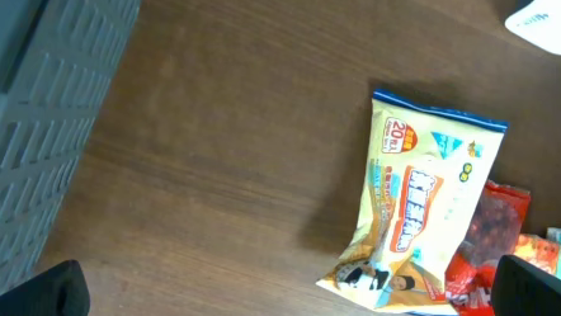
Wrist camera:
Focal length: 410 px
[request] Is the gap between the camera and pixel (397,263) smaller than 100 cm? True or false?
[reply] True
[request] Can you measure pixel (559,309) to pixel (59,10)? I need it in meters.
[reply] 0.219 m
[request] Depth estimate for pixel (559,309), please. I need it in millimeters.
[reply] 72 mm
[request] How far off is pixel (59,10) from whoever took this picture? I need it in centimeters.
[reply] 19.4 cm
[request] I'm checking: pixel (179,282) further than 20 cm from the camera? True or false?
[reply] True
